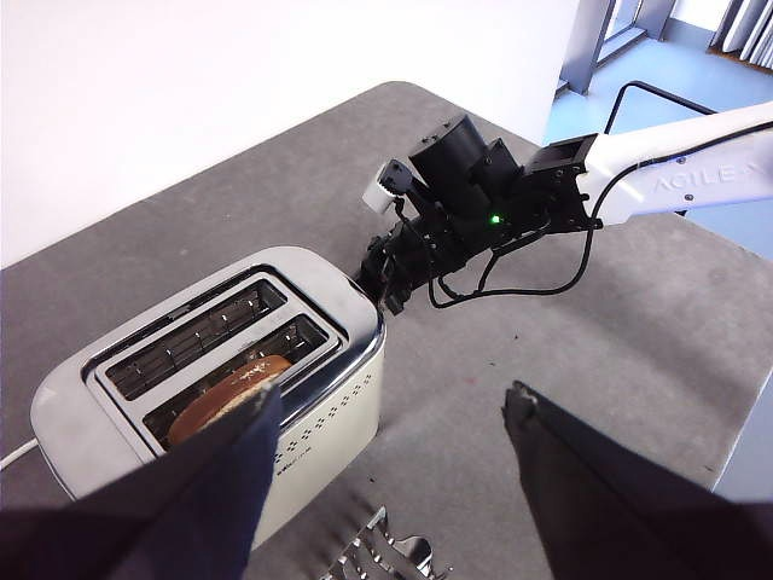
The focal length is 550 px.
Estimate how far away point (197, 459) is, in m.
0.092
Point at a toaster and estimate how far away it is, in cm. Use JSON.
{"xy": [105, 407], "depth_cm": 38.4}
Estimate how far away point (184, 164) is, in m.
0.819
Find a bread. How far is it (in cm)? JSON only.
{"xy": [250, 377], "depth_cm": 39.6}
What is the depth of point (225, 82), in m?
0.796
